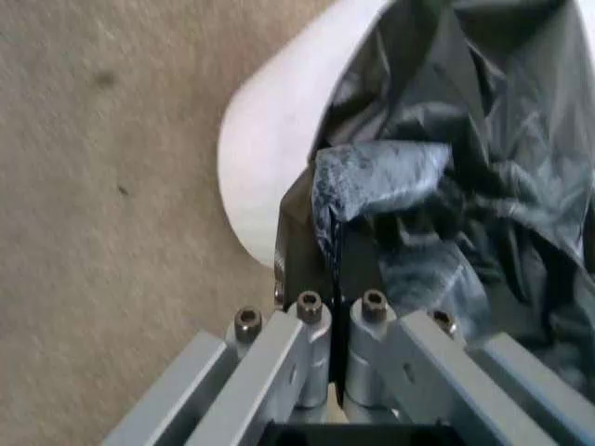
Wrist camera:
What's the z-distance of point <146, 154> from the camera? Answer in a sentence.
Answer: The distance from the camera to point <146, 154> comes out to 12.6 inches.
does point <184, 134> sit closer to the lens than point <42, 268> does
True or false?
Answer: false
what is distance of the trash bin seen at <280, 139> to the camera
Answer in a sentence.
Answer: The trash bin seen at <280, 139> is at a depth of 11.3 inches.
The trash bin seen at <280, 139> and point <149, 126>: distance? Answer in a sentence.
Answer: As the crow flies, the trash bin seen at <280, 139> to point <149, 126> is 5.9 inches.
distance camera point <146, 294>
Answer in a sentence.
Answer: Seen from the camera, point <146, 294> lies at a depth of 12.4 inches.
